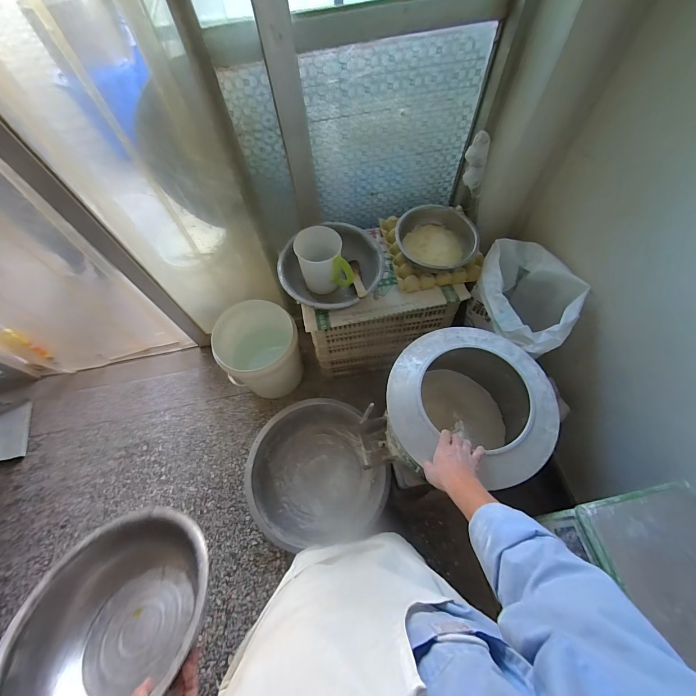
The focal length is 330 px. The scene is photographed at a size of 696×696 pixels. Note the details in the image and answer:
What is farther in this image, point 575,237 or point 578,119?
point 575,237

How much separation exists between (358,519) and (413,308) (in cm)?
81.3

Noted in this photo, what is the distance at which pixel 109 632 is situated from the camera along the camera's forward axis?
1.998 feet

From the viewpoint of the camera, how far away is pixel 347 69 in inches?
30.26

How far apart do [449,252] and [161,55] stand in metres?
0.865

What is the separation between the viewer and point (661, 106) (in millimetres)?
730

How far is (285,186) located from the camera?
3.275 feet

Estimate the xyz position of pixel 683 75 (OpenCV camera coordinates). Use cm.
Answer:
(68.6, -55.8, 67.3)

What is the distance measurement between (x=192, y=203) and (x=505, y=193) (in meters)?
0.954

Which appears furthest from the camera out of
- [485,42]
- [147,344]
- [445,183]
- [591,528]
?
[147,344]

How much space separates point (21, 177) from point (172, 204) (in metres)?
0.340

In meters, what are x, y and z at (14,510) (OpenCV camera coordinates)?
(-1.372, 0.668, 1.353)

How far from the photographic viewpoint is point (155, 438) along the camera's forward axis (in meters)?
1.472

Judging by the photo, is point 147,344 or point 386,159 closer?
point 386,159

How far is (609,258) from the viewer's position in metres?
0.933

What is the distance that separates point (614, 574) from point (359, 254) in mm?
929

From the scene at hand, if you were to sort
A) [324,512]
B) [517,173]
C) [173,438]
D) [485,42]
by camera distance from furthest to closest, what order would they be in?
1. [173,438]
2. [324,512]
3. [517,173]
4. [485,42]

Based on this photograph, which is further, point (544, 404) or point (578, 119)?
point (578, 119)

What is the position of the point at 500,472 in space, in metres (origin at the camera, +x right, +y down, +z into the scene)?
(0.301, 0.246, 0.649)

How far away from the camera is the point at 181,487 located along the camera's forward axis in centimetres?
137.2

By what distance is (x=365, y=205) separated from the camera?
1.152 m

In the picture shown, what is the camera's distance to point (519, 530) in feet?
1.319

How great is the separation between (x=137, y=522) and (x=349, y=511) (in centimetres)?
79.9
